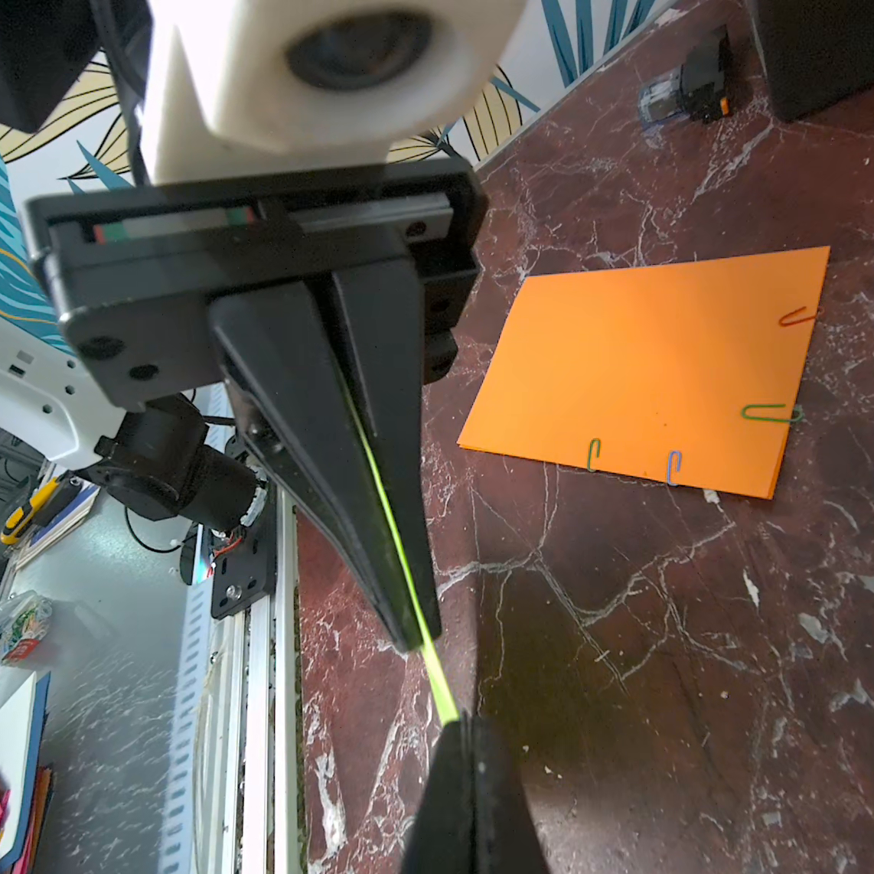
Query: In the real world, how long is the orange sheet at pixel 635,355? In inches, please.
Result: 8.2 inches
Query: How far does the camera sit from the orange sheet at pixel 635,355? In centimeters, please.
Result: 33.9 centimeters
